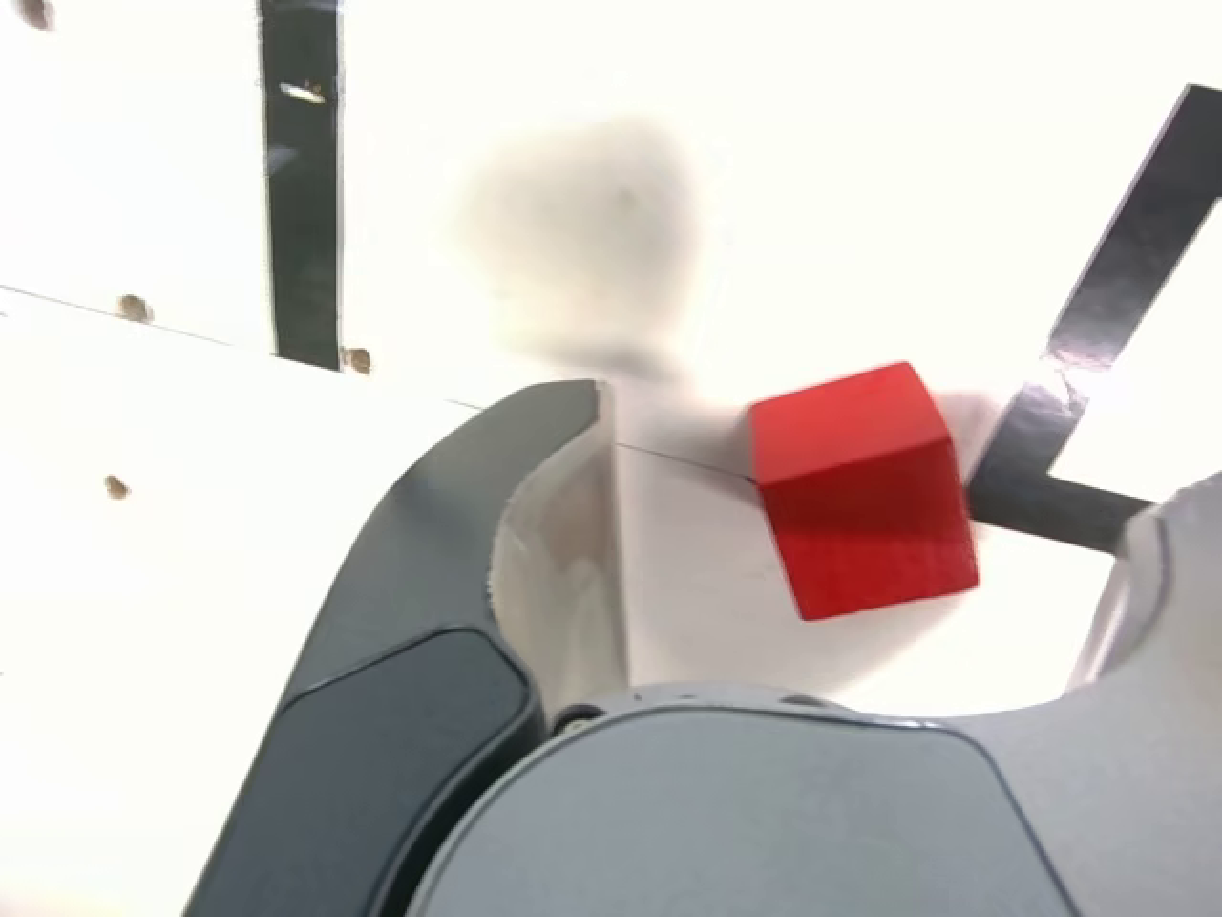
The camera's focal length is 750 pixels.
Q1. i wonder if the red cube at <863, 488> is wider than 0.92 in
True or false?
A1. True.

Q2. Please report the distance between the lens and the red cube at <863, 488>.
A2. 15.4 cm.

